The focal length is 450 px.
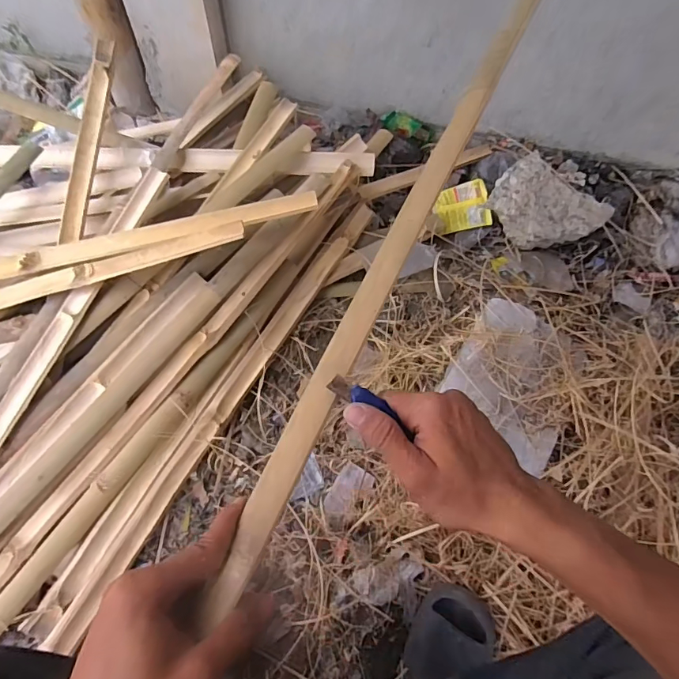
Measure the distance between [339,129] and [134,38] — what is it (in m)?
0.45

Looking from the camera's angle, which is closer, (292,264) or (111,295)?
(111,295)

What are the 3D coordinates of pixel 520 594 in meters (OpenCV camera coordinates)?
(0.272, 0.386, 0.661)

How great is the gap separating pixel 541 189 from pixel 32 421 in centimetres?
100.9

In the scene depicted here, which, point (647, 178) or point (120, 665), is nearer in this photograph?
point (120, 665)

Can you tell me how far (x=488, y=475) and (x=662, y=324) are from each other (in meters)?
0.82

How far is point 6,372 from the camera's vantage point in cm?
69.5

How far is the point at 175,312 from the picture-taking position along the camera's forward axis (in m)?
0.75

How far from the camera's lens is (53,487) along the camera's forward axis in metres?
0.68

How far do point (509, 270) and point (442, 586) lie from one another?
2.052 ft

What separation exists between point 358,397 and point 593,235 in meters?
0.87

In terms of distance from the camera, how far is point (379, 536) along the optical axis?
2.271 feet

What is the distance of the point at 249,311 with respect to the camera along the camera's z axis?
0.78 metres

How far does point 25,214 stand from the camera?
0.84m

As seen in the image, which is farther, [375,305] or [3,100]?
[3,100]

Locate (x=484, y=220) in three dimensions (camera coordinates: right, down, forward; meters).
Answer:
(0.312, -0.253, 0.992)

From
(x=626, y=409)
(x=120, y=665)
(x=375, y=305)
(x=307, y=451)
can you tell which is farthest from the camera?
(x=626, y=409)

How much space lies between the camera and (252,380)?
788 mm

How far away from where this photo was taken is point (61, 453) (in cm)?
68.1

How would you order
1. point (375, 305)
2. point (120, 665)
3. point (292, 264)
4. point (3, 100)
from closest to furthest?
point (120, 665) → point (375, 305) → point (292, 264) → point (3, 100)

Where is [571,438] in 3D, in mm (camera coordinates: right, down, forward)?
(373, 162, 721)

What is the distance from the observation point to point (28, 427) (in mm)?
688

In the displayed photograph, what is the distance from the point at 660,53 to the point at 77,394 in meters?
1.14
